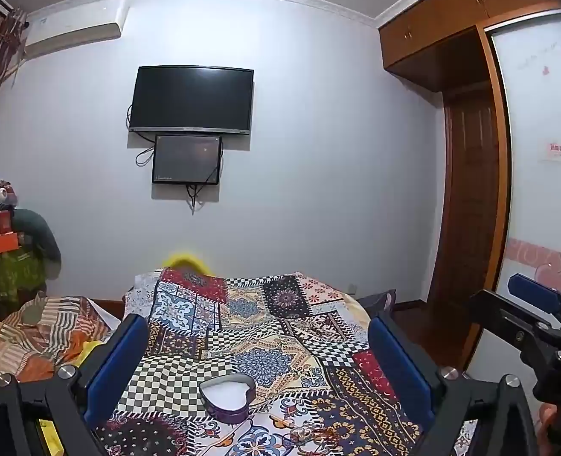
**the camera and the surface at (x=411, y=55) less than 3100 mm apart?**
yes

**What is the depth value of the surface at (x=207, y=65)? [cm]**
It's roughly 138.9 cm from the lens.

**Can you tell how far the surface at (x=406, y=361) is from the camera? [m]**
Estimated at 0.081 m.

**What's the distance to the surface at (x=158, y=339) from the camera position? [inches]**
That's 21.8 in.

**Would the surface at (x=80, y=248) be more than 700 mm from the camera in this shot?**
yes

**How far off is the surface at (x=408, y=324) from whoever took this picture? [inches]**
Around 75.0 in.

